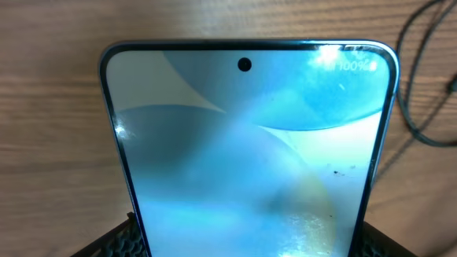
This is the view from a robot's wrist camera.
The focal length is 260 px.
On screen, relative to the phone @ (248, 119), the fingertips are lower.
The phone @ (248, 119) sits 1.9 inches from the gripper's fingertips.
